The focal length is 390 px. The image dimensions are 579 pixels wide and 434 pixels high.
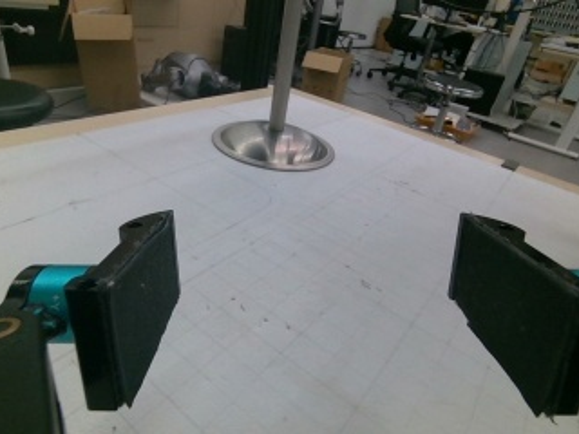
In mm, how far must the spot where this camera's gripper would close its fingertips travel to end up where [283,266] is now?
172

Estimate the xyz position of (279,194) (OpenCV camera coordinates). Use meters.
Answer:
(-0.010, -0.022, 0.376)

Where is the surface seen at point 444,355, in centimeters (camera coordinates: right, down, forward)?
(9.3, 8.3, 23.7)

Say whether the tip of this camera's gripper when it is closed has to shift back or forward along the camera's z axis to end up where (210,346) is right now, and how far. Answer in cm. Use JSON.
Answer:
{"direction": "forward", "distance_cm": 10.0}

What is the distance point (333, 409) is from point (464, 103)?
3.614m

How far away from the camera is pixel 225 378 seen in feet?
0.654

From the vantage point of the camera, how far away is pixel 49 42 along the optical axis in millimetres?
2204

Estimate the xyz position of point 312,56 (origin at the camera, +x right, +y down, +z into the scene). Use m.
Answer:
(0.165, -1.184, 2.906)

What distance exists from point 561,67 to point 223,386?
460.6 centimetres

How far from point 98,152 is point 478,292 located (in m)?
0.386

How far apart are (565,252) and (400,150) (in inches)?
9.22

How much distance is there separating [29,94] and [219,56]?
8.061 ft

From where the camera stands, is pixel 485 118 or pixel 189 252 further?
pixel 485 118

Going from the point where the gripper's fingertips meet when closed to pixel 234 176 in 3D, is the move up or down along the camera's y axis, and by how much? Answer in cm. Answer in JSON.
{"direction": "up", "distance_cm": 4.8}

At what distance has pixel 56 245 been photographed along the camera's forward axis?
262 millimetres

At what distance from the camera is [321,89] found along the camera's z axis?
3029 millimetres

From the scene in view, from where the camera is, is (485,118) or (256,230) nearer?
(256,230)

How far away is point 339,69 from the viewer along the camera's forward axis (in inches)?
114.35

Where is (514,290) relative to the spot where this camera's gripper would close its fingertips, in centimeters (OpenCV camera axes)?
(3.9, 0.7, -3.4)

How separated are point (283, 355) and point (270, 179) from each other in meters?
0.214

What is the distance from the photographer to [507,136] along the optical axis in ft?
10.302

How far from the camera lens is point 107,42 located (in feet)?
6.536

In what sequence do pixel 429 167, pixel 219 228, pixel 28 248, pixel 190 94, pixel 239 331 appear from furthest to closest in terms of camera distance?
pixel 190 94
pixel 429 167
pixel 219 228
pixel 28 248
pixel 239 331

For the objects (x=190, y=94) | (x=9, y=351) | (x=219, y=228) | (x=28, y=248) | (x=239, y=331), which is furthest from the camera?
(x=190, y=94)

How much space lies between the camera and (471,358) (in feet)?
0.785

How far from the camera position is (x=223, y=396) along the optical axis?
190 mm

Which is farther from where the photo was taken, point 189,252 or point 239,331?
point 189,252
